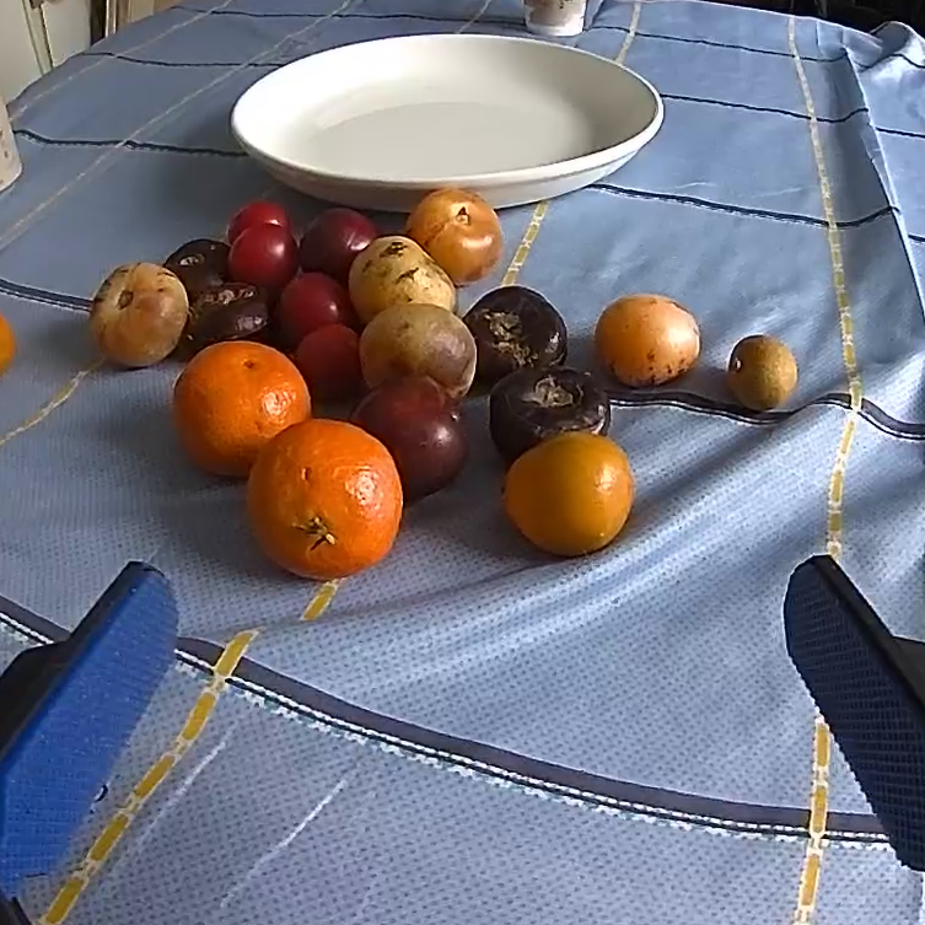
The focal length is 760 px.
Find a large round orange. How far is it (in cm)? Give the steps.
Position in the image: (327, 500)
Edges: (295, 425), (354, 572)
Span in pixels = √((354 − 295)² + (572 − 425)²) = 158 px
Physical span ≈ 4.5 cm
Distance from the camera = focal length × physical span ÷ span in pixels = 760 × 4.5 ÷ 158 = 21.6 cm
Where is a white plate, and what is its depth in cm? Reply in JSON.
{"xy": [381, 123], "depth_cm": 48.4}
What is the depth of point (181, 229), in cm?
39.4
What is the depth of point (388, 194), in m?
0.354
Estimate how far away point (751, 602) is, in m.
0.212
